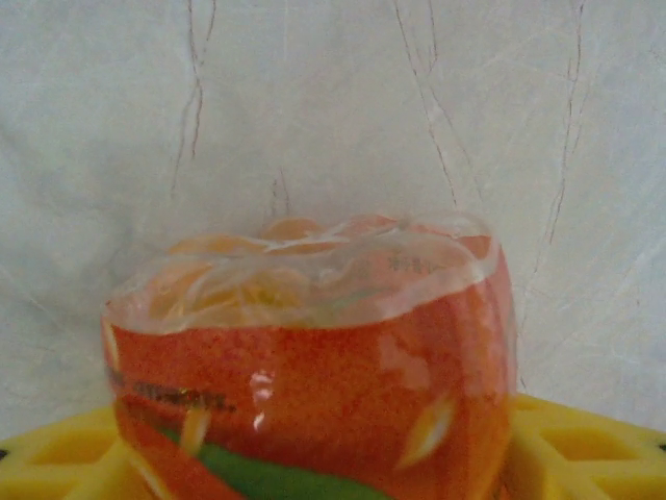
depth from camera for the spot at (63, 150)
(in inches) 3.2 inches.
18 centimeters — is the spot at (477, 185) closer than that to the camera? Yes.
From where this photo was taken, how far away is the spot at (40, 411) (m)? 0.088 meters.
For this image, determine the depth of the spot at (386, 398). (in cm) 5.2 centimeters.
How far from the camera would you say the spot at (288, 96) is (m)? 0.096 meters.
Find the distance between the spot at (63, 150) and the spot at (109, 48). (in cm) 2.3 centimeters.
